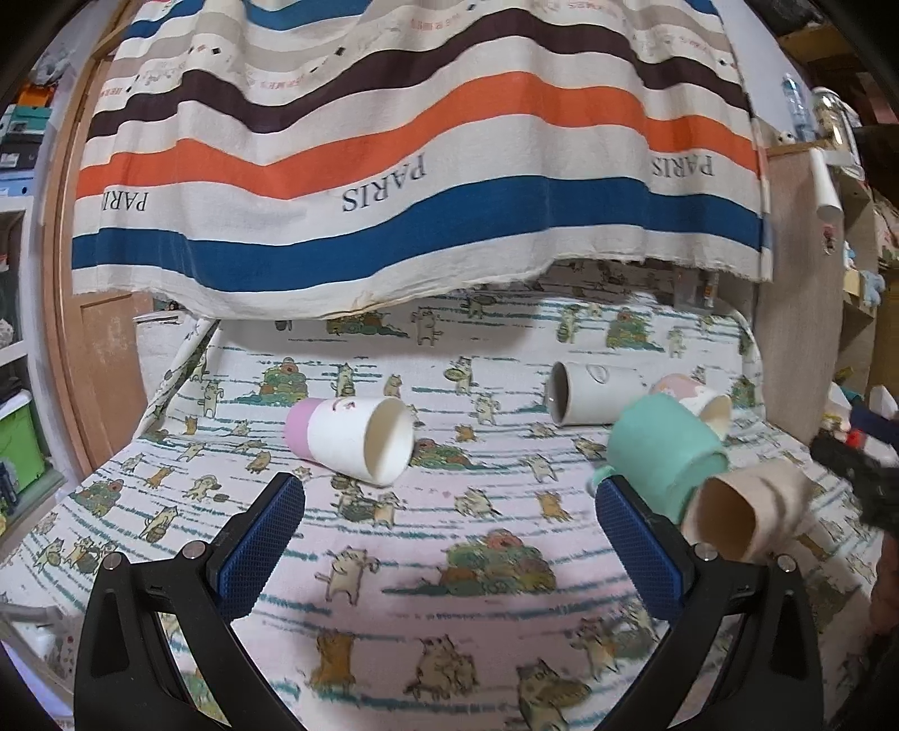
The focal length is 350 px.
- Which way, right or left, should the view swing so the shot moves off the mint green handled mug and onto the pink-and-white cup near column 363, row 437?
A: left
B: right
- A: left
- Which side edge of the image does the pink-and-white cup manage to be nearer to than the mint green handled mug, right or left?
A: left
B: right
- A: left
